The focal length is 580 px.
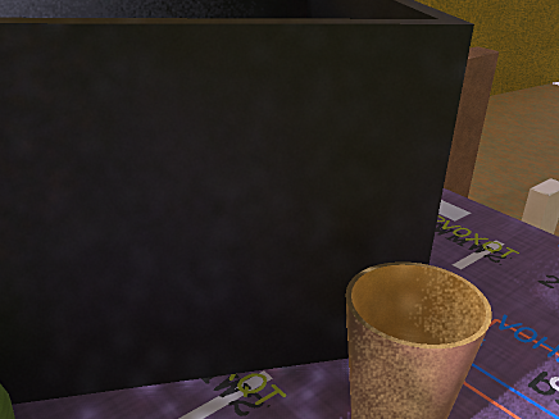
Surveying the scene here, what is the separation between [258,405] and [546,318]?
0.788ft

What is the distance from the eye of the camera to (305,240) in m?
0.343

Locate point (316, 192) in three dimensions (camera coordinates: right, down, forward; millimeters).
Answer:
(21, -9, 330)

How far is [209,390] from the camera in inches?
14.42

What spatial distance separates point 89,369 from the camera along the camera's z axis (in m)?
0.353

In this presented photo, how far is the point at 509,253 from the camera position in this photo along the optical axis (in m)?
0.527

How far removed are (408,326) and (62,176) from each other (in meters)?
0.212

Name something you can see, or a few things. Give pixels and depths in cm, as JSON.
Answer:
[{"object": "cup", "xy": [404, 373], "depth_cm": 28.1}]

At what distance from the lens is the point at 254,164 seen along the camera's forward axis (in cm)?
31.4

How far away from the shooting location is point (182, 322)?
351 mm

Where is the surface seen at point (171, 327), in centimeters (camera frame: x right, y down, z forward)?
(-6.6, 7.2, 35.1)

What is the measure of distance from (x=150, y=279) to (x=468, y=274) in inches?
11.25

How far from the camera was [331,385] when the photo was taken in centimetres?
37.2

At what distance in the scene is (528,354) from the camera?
403mm

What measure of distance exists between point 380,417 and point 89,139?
208mm
